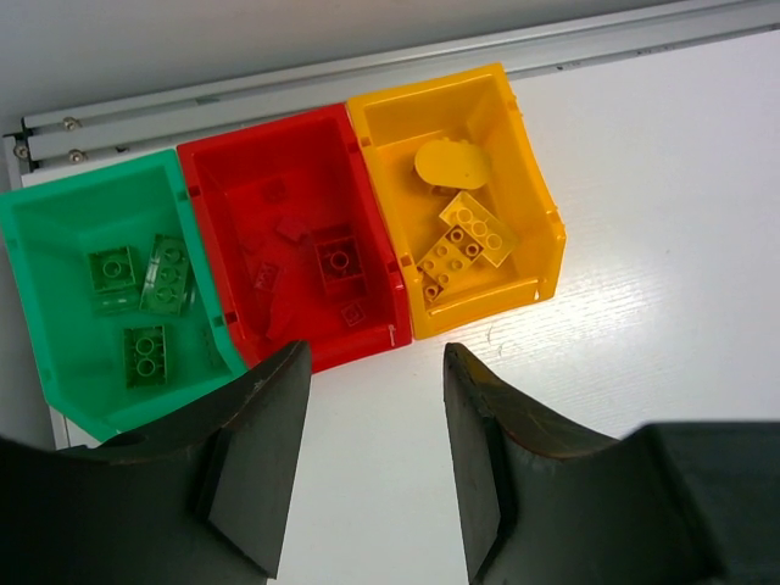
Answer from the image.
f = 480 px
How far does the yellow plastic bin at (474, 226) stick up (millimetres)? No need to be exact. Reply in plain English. I'd say 81 mm.
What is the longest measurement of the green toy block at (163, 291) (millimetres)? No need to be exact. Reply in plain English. Around 62 mm long.
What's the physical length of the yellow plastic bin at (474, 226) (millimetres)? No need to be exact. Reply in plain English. I'd say 177 mm.
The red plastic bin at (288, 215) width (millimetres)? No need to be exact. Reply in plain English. About 117 mm across.
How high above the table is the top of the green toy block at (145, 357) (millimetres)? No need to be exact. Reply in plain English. It reaches 26 mm.
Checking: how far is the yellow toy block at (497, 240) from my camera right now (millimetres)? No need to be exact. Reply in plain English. I'd say 388 mm.
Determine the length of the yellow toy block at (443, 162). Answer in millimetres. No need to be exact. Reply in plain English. I'd guess 61 mm.
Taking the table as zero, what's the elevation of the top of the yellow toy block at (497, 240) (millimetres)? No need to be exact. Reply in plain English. It reaches 26 mm.
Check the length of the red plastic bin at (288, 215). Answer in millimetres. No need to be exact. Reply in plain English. Looks like 180 mm.
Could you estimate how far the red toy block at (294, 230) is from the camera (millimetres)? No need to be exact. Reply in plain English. The red toy block at (294, 230) sits about 384 mm away.
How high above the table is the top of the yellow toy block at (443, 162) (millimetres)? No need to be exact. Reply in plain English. Its top is 36 mm up.
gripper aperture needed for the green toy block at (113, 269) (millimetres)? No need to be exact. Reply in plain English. Maybe 35 mm.
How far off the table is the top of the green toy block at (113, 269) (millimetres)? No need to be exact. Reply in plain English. It reaches 30 mm.
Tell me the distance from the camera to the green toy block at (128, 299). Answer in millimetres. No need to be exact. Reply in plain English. About 374 mm from the camera.
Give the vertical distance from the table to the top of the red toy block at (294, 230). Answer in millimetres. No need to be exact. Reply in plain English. Its top is 18 mm up.
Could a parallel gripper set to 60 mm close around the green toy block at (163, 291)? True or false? True
